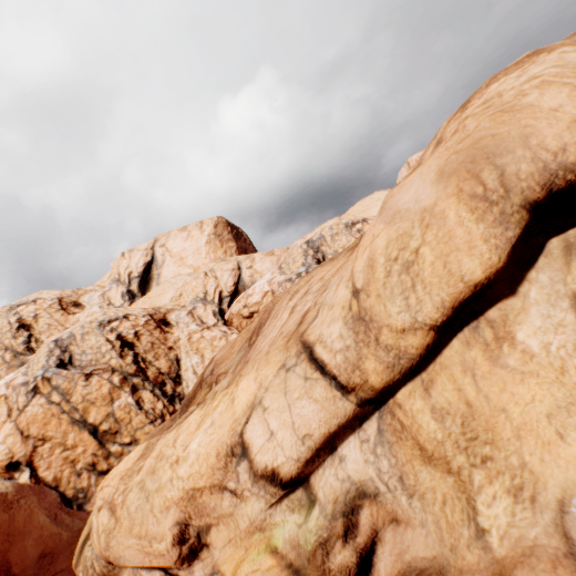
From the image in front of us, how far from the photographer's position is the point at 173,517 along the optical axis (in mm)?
6881

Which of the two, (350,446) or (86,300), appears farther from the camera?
(86,300)

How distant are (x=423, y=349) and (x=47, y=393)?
115 feet

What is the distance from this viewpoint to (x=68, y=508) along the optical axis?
15.6 meters

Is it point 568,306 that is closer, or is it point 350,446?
point 568,306

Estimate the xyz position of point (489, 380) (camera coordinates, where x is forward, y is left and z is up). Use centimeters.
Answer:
(547, -307, -144)

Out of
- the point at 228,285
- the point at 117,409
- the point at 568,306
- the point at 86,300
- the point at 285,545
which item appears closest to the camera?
the point at 568,306

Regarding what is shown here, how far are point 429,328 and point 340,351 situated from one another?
1603mm

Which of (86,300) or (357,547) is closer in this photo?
(357,547)

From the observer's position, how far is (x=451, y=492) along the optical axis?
558cm

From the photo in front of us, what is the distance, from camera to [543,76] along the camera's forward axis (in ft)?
21.1

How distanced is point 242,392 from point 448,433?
13.2 feet

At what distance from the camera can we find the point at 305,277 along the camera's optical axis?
11487 millimetres

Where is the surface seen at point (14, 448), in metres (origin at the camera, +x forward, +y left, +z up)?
(28.48, 23.44, -13.77)

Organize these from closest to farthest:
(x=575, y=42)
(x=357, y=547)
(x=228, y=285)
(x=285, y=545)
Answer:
(x=357, y=547)
(x=285, y=545)
(x=575, y=42)
(x=228, y=285)

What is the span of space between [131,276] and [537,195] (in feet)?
262

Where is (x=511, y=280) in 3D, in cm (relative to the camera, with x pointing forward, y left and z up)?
(633, -385, 9)

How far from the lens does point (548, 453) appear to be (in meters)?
4.96

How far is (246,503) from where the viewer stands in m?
6.65

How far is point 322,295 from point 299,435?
3290 mm

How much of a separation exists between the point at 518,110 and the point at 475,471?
591 centimetres

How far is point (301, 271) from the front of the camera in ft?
134

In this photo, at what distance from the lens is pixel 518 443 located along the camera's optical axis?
513 cm
